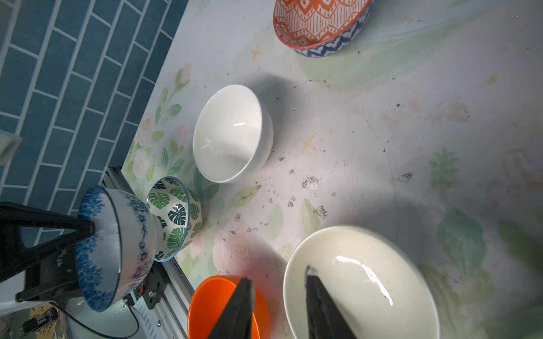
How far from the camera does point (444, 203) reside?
17.9 cm

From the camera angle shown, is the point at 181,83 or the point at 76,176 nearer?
the point at 181,83

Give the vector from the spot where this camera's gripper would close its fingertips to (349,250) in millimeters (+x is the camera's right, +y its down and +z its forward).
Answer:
(81, 25, 109)

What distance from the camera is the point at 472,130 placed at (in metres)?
0.176

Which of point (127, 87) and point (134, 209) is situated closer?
point (134, 209)

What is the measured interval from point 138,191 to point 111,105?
9.30 inches

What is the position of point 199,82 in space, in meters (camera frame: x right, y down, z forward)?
(-0.152, -0.179, 0.396)

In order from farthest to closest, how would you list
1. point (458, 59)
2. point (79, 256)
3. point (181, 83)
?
point (181, 83)
point (79, 256)
point (458, 59)

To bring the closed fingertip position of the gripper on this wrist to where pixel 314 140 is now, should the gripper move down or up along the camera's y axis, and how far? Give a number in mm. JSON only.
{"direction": "up", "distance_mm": 93}

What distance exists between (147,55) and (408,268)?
67.0 centimetres

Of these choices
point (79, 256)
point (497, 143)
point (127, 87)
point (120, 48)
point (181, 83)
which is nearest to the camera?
point (497, 143)

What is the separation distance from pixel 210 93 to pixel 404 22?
31.2 cm

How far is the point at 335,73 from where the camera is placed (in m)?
0.248

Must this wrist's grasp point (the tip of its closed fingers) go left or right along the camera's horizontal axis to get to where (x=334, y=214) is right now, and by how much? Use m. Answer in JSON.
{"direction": "right", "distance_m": 0.072}

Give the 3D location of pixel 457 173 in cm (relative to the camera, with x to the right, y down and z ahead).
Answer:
(17.1, -0.2, 17.7)

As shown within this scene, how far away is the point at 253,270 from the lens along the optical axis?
270 mm

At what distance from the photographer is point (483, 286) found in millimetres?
159

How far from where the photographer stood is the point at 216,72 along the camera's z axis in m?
0.371

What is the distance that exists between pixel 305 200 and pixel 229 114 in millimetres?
154

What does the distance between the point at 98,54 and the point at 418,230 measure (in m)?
0.679

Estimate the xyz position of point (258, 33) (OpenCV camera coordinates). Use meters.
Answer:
(-0.024, -0.227, 0.328)

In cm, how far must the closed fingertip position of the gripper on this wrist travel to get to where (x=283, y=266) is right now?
16.5

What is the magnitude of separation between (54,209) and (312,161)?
0.721m

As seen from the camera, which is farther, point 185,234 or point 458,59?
point 185,234

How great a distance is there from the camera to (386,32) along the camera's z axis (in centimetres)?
22.4

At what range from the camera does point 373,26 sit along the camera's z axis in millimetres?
232

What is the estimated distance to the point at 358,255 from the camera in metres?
0.202
